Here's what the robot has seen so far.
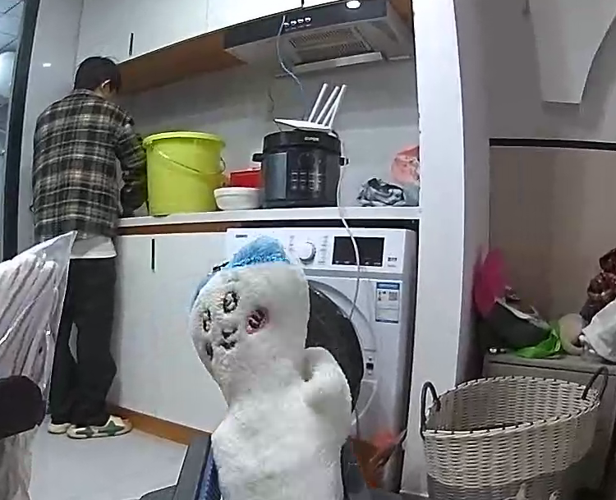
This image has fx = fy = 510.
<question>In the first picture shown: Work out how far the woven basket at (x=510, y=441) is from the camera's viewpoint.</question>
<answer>1.0 meters.</answer>
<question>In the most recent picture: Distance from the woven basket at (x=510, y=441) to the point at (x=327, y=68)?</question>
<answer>1.7 meters.</answer>
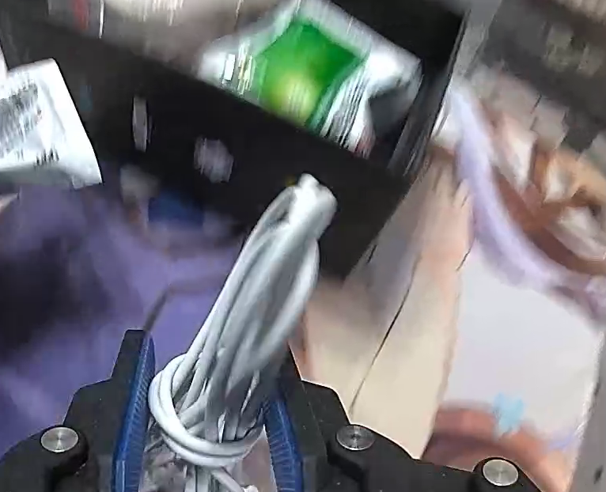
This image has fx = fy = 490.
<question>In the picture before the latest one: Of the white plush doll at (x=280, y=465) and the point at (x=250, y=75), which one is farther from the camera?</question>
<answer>The point at (x=250, y=75).</answer>
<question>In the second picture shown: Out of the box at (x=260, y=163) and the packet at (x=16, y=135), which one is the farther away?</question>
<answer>The box.</answer>
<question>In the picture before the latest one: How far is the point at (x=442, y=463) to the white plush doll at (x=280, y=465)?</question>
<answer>1.1 meters.</answer>
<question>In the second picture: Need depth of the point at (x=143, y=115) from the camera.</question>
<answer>0.2 meters.</answer>
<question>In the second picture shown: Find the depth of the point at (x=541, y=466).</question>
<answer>0.2 meters.</answer>
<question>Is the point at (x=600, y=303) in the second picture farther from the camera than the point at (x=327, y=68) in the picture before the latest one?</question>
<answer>No.</answer>
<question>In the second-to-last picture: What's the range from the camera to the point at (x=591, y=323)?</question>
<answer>1.4 meters.</answer>
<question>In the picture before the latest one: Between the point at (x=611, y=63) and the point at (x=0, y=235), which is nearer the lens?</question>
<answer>The point at (x=611, y=63).</answer>
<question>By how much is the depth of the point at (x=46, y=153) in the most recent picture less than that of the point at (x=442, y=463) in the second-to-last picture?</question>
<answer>0.9 meters.</answer>
